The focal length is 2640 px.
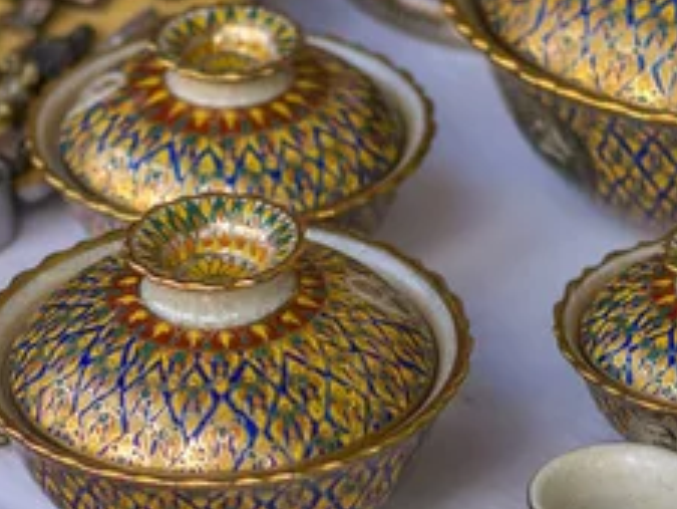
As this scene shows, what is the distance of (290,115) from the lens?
143 cm

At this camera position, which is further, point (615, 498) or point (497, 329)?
point (497, 329)

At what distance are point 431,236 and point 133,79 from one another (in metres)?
0.20

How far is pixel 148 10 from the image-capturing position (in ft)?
5.47

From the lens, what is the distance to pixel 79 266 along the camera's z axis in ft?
4.46

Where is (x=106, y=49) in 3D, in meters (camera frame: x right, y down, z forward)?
(-0.14, -0.12, 1.57)

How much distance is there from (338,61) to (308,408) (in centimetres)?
35

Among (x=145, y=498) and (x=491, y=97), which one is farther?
(x=491, y=97)

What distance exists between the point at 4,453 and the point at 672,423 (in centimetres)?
36

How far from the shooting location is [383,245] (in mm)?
1365

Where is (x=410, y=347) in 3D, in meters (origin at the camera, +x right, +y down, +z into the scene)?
(0.04, 0.05, 1.28)

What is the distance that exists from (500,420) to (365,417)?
0.58 feet

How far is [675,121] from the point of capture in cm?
137

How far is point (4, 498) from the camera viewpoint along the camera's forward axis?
4.45 feet

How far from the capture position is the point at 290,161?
1414 mm

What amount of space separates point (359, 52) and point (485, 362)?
22 cm

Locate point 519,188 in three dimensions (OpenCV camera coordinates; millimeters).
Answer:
(109, -40, 1585)

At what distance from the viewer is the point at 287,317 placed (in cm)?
125

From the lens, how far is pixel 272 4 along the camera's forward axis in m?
1.77

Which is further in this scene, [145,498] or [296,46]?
[296,46]

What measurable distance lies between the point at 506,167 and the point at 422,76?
0.12 meters
